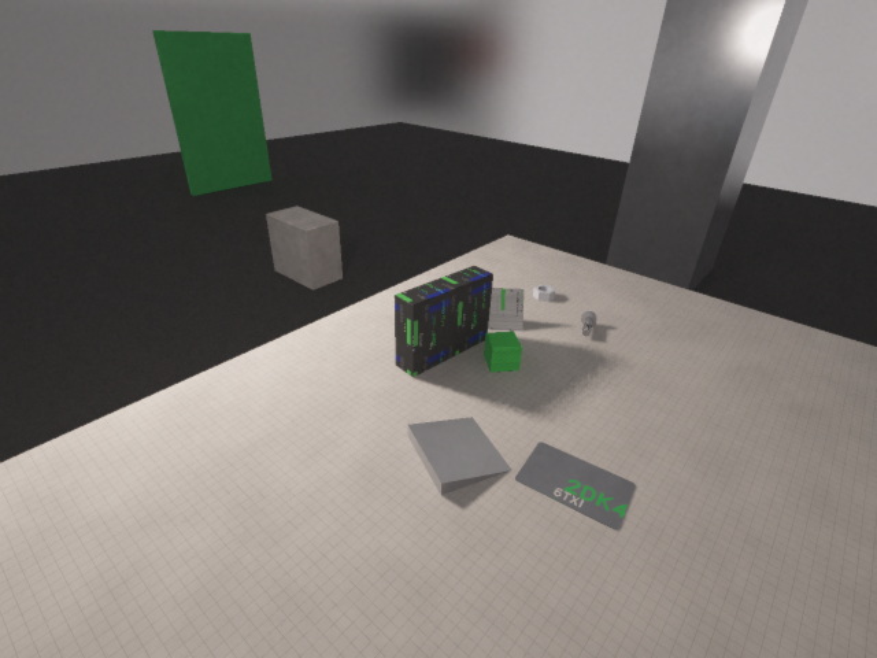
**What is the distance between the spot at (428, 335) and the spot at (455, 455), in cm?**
13.9cm

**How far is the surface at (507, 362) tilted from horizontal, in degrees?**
90°

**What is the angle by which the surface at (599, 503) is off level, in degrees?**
0°

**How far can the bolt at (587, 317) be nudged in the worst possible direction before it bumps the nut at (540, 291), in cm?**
6.2cm

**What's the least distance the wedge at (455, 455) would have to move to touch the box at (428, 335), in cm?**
7.8cm

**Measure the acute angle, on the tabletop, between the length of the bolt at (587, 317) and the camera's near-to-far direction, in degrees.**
19°

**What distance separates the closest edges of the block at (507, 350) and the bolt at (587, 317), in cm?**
9.9cm

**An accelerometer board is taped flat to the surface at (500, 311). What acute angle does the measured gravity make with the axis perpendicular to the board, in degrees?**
57°

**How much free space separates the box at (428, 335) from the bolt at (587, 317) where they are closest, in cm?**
11.7cm

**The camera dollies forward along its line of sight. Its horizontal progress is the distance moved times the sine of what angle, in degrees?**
59°

